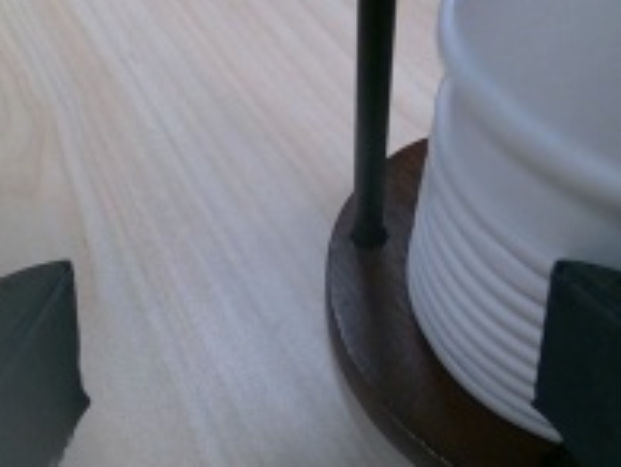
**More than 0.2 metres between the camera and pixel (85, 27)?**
yes

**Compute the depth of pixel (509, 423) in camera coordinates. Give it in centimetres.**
13.4 centimetres

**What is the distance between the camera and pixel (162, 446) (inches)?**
5.6 inches

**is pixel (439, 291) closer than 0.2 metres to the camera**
yes

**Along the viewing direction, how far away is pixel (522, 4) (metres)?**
0.096 metres

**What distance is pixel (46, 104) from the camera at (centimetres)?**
21.9 centimetres

